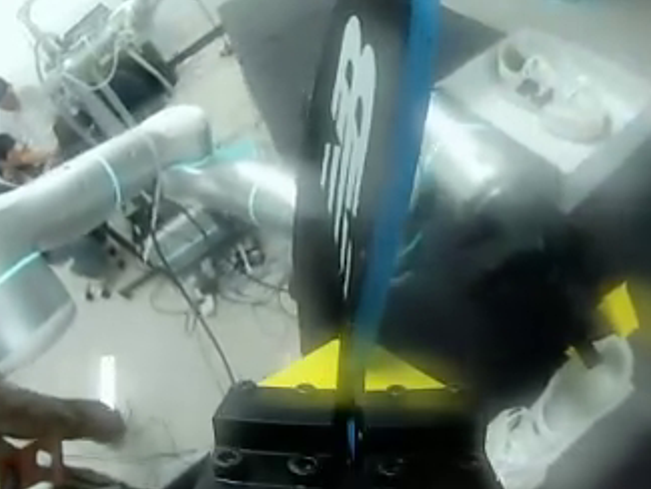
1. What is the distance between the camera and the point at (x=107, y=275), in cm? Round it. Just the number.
261
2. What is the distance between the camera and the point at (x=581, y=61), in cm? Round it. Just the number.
66
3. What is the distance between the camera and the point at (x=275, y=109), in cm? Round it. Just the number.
125
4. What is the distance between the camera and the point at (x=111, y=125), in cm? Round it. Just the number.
186
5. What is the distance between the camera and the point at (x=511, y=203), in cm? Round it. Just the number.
37
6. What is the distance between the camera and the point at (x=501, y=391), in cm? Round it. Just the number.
54
